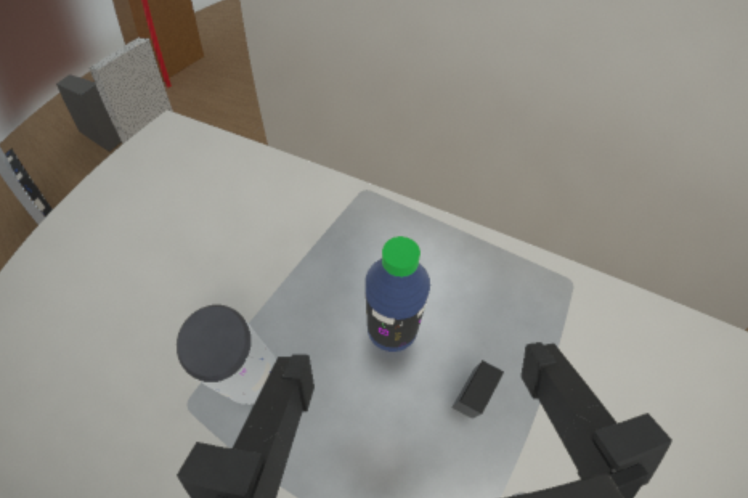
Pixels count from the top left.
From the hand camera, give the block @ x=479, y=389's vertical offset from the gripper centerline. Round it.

down: 0.13 m

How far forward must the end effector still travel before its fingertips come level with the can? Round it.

0.10 m

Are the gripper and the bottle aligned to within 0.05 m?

yes

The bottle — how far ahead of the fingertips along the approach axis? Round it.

0.14 m

